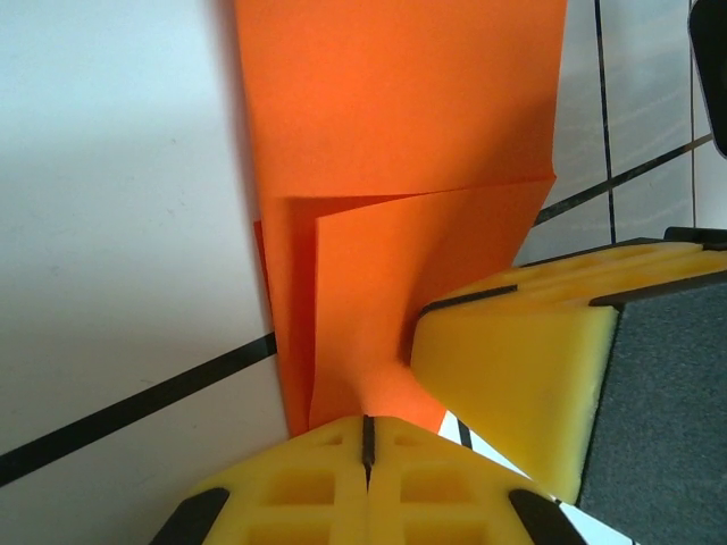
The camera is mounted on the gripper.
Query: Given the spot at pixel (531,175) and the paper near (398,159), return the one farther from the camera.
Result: The spot at pixel (531,175)
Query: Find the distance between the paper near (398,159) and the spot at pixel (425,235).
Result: 1.8 cm
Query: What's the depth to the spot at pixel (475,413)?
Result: 8.8 cm
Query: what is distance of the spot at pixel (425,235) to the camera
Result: 10.1 cm
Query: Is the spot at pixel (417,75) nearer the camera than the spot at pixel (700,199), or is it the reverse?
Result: The spot at pixel (417,75)
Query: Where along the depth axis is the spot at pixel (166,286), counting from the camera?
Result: 6.9 cm
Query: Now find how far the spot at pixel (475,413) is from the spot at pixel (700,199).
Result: 23.0 cm
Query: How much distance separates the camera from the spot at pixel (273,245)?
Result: 7.8 cm
